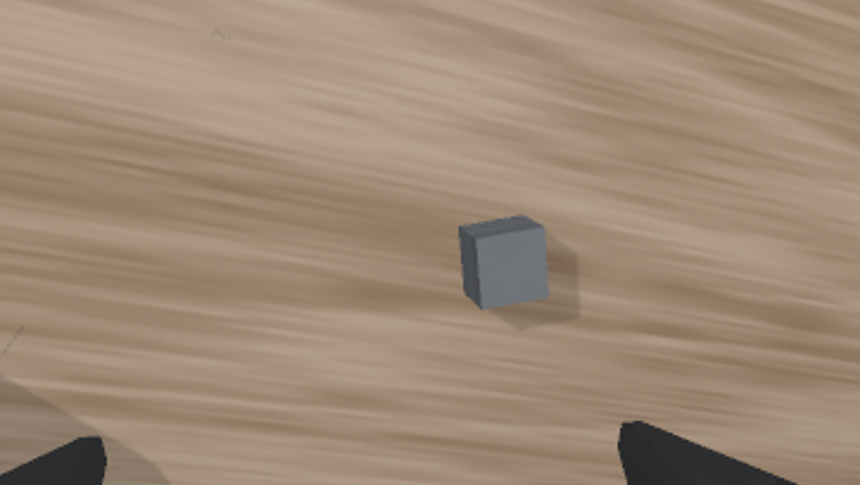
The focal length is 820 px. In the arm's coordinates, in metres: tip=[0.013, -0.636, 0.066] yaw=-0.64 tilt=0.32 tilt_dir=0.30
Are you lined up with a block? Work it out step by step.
Block: at (504, 262)
Spot straight below the gripper: (273, 235)
Gap right in the image ≈ 0.069 m
Gap up in the image ≈ -0.009 m
Image right, in the arm's axes = (cos(yaw), sin(yaw)) = (cos(-0.64), sin(-0.64)) = (0.802, -0.597)
Image up, in the arm's axes = (-sin(yaw), cos(yaw)) = (0.597, 0.802)
Move = gap right * image right + gap up * image up = 0.069 * (0.802, -0.597) + (-0.009) * (0.597, 0.802) = (0.050, -0.048) m
Goal = tip + move = (0.013, -0.636) + (0.050, -0.048) = (0.063, -0.684) m
Length of the move = sqrt(0.050^2 + (-0.048)^2) = 0.069 m
Lined up (within 0.02 m)? 0.069 >= 0.02, so no
